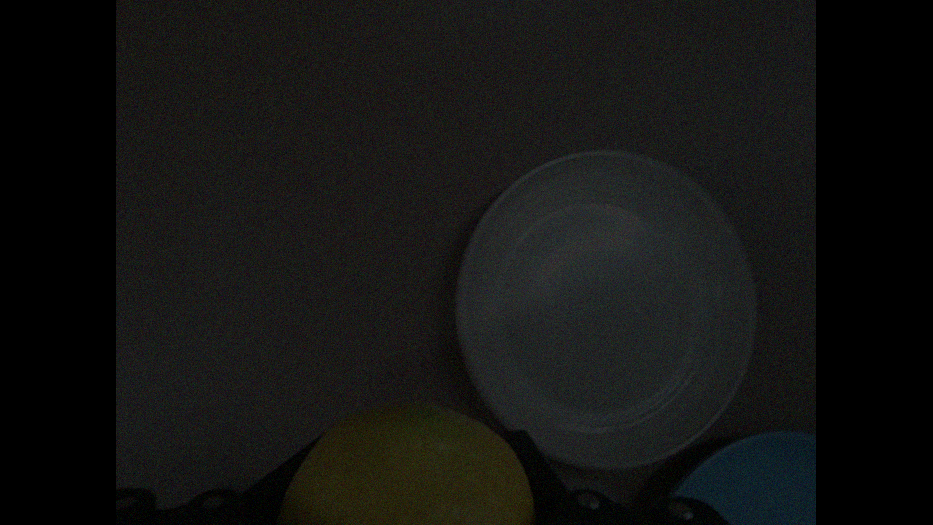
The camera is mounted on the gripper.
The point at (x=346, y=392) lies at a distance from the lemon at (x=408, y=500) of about 21.3cm.
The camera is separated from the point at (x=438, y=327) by 31.0cm.
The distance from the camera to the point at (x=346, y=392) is 29.5cm.
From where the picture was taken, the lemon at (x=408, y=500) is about 9.3cm away.
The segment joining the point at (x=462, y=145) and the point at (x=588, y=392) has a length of 18.0cm.
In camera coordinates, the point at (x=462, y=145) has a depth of 32.6cm.
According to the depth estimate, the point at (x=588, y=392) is 31.3cm from the camera.
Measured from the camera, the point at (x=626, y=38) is 35.8cm away.
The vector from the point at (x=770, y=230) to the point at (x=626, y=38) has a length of 17.4cm.
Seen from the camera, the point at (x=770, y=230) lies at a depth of 36.1cm.
